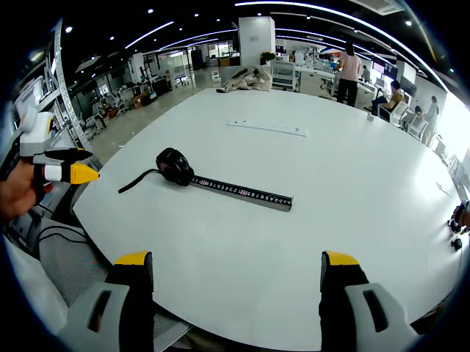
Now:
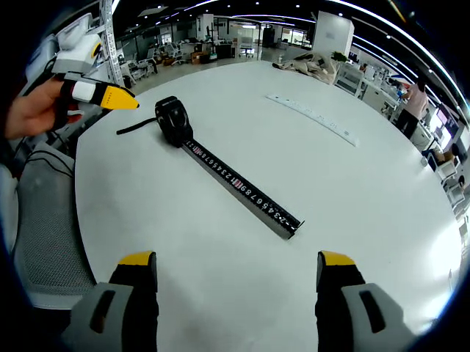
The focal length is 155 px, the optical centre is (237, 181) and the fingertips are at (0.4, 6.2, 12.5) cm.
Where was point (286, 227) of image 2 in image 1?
[285, 203]
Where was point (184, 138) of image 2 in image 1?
[190, 177]
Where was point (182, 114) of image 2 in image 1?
[184, 160]
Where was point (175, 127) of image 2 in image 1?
[182, 171]
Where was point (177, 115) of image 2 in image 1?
[182, 162]
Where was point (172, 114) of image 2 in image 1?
[178, 162]
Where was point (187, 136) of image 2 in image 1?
[191, 175]
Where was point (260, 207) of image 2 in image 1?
[265, 200]
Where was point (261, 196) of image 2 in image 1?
[261, 193]
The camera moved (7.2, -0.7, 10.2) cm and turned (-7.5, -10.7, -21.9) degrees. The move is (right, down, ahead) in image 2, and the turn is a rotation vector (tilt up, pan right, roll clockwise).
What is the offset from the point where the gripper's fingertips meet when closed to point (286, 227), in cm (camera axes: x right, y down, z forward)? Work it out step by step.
Match in image 1: (285, 203)
Lens distortion: small
With the camera's turn undone = (285, 203) rotated by (7.5, 10.7, 21.9) degrees = (308, 207)
Shift in x = 308 - 286 = 22 px
Pixels from centre = 308 - 237 = 71 px
Depth = (focal length * move right - pixels from centre * move ahead) / shift = (155 * 7.2 - 71 * 10.2) / 22 = (1116 - 724.2) / 22 = 391.8 / 22 = 17.8 cm
Right of the camera ~ 5.9 cm
Down from the camera ~ 5.6 cm
From the fingertips = (right, down, depth) - fingertips = (5.9, 5.6, 17.8) - (0.4, 6.2, 12.5) = (5.5, -0.6, 5.3) cm
Between the fingers? no
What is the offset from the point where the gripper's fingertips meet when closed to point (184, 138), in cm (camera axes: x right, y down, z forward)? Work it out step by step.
Match in image 1: (190, 177)
Lens distortion: small
With the camera's turn undone = (190, 177) rotated by (7.5, 10.7, 21.9) degrees = (228, 146)
Shift in x = 228 - 184 = 44 px
Pixels from centre = 228 - 237 = -9 px
Depth = (focal length * move right - pixels from centre * move ahead) / shift = (155 * 7.2 - (-9) * 10.2) / 44 = (1116 - (-91.8)) / 44 = 1207.8 / 44 = 27.4 cm
Right of the camera ~ -10.1 cm
Down from the camera ~ -8.1 cm
From the fingertips = (right, down, depth) - fingertips = (-10.1, -8.1, 27.4) - (0.4, 6.2, 12.5) = (-10.5, -14.3, 14.9) cm
Between the fingers? no
